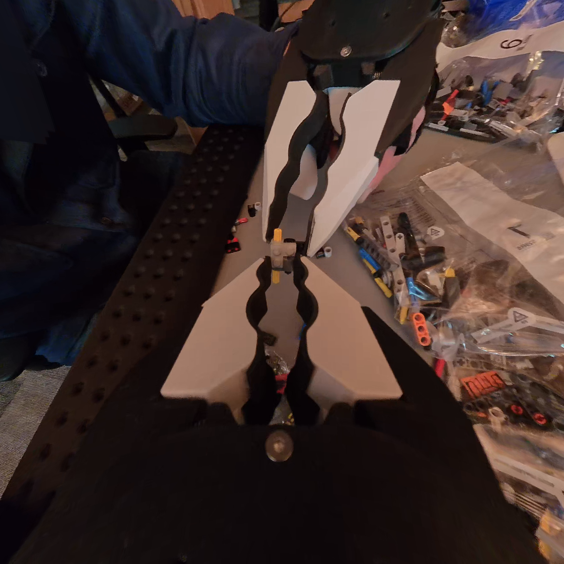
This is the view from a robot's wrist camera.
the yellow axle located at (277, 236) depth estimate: 15 centimetres.
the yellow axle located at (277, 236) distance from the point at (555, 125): 35 centimetres.
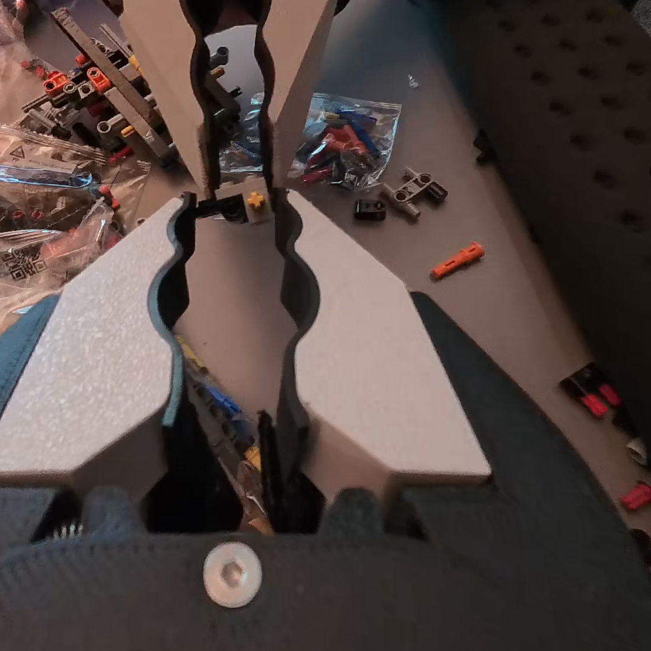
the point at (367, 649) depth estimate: 5 centimetres.
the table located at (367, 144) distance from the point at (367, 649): 24 centimetres.
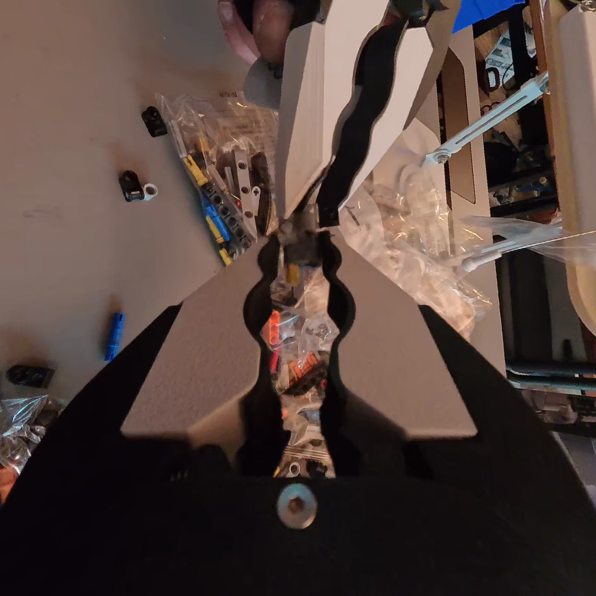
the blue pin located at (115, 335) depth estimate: 17 centimetres.
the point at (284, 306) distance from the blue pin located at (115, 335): 10 centimetres.
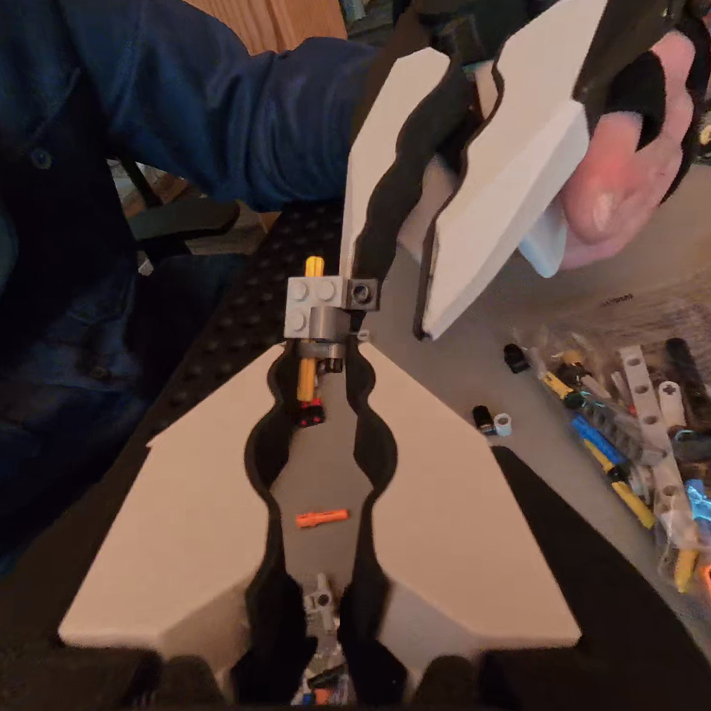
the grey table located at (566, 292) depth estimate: 30 centimetres.
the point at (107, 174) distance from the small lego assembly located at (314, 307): 37 centimetres.
